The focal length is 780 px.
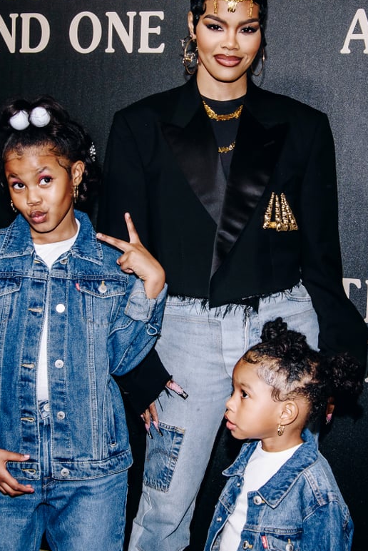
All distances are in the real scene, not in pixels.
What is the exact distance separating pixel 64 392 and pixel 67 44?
4.11ft

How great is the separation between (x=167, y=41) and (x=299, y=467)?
141 cm

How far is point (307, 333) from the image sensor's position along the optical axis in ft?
6.87

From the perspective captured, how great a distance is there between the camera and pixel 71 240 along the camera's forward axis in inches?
78.5

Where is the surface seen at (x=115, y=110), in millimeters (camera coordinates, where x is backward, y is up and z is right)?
(-2559, 544, -227)

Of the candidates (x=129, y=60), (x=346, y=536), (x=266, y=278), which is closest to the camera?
(x=346, y=536)

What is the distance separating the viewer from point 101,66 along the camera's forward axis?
2.55 meters

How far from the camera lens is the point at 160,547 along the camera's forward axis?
2132 mm

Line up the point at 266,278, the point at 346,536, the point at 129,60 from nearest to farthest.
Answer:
the point at 346,536 < the point at 266,278 < the point at 129,60

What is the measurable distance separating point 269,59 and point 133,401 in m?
1.12

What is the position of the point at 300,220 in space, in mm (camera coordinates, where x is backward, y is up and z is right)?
(-2102, 146, 313)

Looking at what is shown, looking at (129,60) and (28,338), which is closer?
(28,338)

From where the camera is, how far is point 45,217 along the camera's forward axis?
190 centimetres

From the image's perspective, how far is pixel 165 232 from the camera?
211 centimetres

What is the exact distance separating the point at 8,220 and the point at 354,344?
1266 millimetres

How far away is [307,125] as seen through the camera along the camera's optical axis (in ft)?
6.93

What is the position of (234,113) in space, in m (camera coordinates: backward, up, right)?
(-2.11, 0.44, 0.14)

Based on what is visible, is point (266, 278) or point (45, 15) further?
point (45, 15)

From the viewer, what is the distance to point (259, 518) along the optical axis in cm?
172

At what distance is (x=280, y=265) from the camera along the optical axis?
2081 millimetres

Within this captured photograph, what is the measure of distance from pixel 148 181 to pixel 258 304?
445 mm

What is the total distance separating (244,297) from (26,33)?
4.07 ft

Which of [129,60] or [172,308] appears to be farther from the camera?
[129,60]
